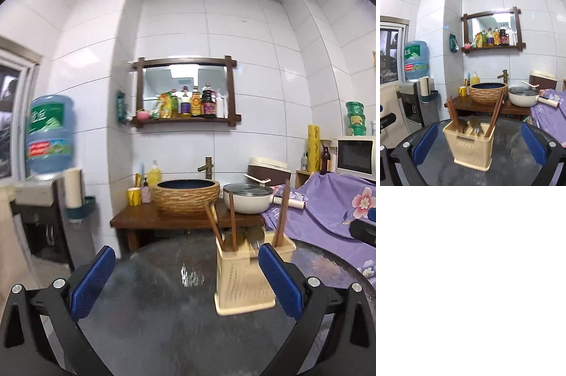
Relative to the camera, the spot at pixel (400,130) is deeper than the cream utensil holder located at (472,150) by 26.3 inches.
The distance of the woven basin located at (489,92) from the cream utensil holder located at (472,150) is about 23.9 inches.
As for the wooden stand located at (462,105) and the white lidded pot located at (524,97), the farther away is the wooden stand.
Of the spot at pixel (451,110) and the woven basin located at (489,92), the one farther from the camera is the woven basin located at (489,92).
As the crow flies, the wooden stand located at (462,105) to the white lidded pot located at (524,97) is 20.9 inches.
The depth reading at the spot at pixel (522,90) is 31.3 inches.
